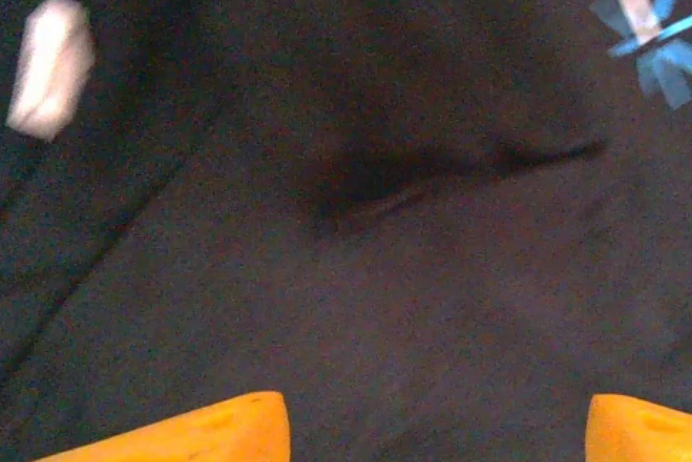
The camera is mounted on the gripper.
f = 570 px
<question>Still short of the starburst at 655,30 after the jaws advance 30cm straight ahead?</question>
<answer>no</answer>
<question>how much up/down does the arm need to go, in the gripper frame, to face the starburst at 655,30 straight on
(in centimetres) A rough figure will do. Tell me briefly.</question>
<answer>Move 4cm up.</answer>
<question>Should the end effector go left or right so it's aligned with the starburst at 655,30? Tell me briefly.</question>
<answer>I'm going with right.</answer>
